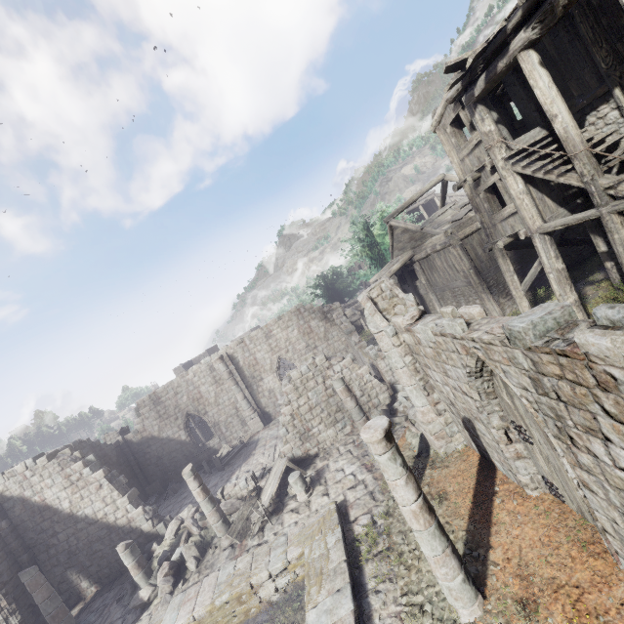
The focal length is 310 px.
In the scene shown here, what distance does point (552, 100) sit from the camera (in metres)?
8.22

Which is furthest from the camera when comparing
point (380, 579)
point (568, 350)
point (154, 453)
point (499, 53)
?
point (154, 453)

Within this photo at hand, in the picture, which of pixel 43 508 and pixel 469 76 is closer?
pixel 469 76

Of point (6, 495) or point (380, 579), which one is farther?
point (6, 495)

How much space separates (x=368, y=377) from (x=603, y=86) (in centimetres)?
1300

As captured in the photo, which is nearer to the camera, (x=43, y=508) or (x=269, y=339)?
(x=43, y=508)

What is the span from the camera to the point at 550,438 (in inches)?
196

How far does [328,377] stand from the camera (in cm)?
1546

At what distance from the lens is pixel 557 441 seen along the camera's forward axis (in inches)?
194

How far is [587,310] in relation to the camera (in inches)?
460

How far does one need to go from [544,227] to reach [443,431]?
24.4ft

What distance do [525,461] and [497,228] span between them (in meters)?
9.00

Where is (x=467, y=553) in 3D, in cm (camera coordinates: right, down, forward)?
(332, 514, 667)

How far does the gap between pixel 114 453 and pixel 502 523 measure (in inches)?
995

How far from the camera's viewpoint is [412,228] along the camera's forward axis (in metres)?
19.2

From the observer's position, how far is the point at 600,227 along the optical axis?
35.6 ft

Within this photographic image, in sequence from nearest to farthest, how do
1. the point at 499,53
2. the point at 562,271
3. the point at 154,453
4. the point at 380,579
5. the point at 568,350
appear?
the point at 568,350 → the point at 380,579 → the point at 499,53 → the point at 562,271 → the point at 154,453

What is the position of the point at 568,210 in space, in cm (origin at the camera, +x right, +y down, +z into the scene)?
(875, -346, 1061)

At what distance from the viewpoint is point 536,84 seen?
8319 mm

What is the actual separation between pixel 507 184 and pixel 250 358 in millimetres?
19934

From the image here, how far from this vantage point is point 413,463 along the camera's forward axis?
10.6m

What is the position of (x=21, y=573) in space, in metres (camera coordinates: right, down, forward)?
(-10.84, 9.78, 11.73)

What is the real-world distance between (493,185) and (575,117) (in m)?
3.21
